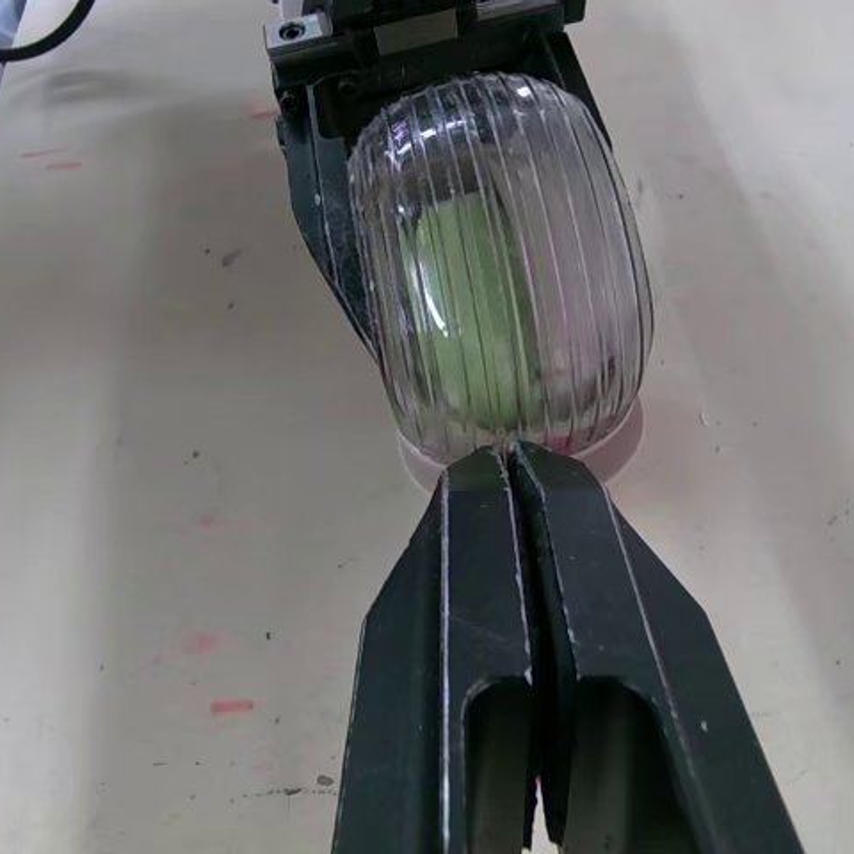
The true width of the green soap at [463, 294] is 1.9 centimetres.
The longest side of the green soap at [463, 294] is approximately 3.8 centimetres.
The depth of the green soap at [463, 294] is 11.1 centimetres.
